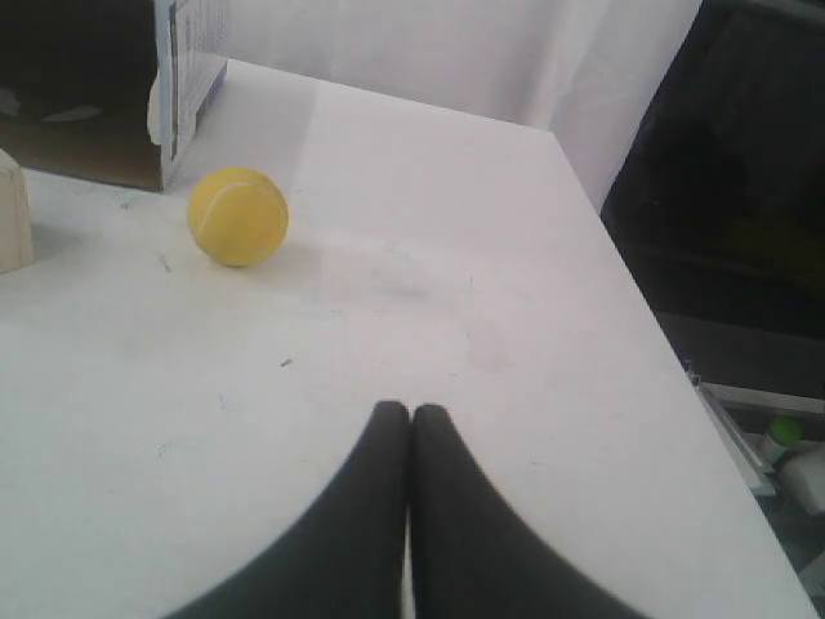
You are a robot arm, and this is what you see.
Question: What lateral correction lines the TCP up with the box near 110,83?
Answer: For the box near 110,83: 18.3 cm to the left.

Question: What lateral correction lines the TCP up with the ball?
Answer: For the ball: 9.8 cm to the left.

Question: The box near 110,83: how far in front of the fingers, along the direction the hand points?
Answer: 31.8 cm forward.

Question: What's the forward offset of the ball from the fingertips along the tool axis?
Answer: The ball: 26.6 cm.

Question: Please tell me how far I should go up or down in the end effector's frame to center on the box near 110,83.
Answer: The up/down offset of the box near 110,83 from the tool axis, in gripper coordinates, is 4.9 cm up.

